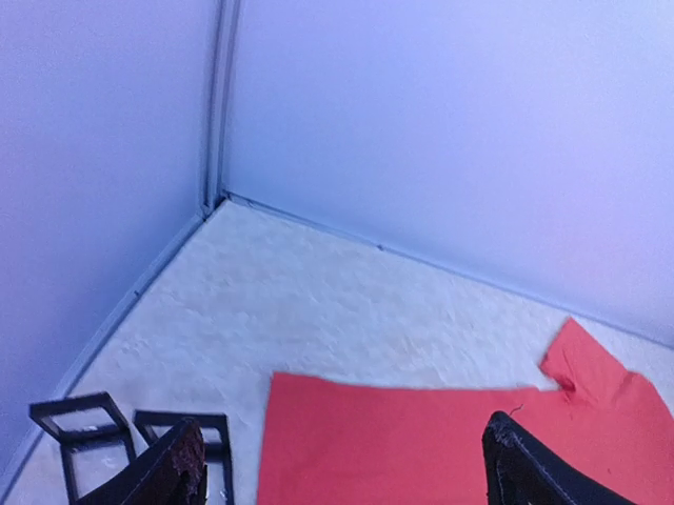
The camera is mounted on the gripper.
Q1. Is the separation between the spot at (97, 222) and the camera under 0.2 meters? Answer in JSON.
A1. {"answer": false}

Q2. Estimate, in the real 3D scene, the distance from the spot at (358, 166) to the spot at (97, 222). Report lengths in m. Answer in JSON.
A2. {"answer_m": 0.334}

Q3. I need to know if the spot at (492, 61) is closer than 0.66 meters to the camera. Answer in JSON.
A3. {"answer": true}

